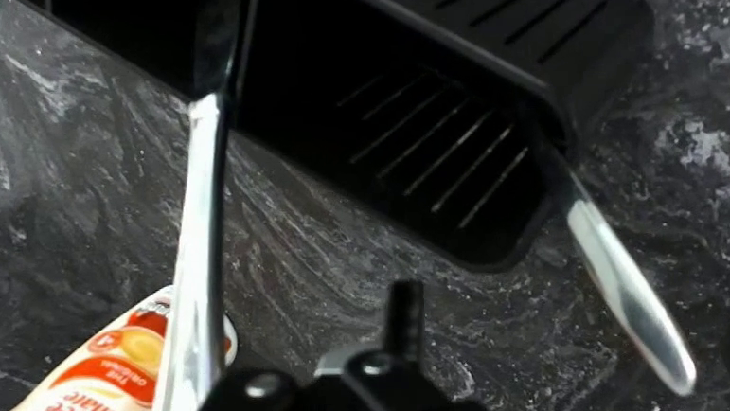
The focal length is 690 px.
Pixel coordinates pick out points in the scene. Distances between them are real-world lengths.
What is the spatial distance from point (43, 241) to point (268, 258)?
0.235 m

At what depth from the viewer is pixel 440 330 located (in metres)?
0.402

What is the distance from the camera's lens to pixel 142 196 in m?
0.483

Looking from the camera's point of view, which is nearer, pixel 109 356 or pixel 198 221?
pixel 198 221

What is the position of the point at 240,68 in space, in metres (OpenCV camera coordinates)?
(-0.038, -0.042, 0.223)

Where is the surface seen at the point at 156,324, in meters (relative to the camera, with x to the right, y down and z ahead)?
(-0.134, 0.078, 0.470)

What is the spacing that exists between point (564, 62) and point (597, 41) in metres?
0.029

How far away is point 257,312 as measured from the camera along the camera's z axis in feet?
1.583

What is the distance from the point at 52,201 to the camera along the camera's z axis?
0.546m

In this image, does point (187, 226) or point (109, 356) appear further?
point (109, 356)

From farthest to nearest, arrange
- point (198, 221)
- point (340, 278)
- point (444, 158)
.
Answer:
point (340, 278) > point (444, 158) > point (198, 221)

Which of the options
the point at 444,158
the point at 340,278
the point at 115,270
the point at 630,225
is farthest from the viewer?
the point at 115,270

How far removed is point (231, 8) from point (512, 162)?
0.107 metres

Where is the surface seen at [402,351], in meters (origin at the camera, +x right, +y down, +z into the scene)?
(0.007, 0.027, 0.126)

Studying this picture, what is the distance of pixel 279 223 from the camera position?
42.4 centimetres

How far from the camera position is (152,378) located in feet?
1.458

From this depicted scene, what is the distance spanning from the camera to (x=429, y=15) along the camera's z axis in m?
0.182

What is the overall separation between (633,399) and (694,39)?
0.199 m

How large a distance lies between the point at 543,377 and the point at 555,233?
0.100m

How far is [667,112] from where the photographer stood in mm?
271

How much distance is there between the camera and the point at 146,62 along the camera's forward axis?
0.239 meters

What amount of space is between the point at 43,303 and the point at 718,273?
0.552 metres
